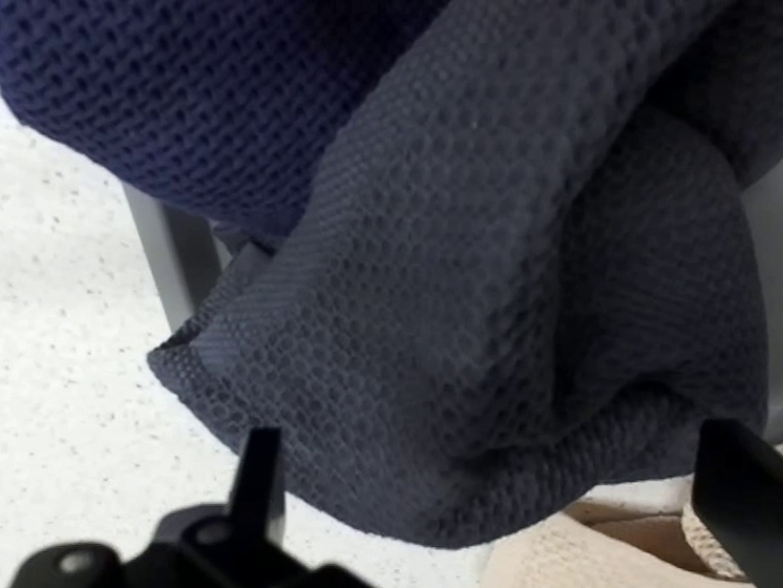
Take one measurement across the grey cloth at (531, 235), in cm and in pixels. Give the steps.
Physical size ≈ 13.4 cm
Opposite edges: (366, 97), (757, 425)
Apparent size = √((757 − 366)² + (425 − 97)²) = 510 px
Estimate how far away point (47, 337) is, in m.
0.315
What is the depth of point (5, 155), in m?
0.264
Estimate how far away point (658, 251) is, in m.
0.181
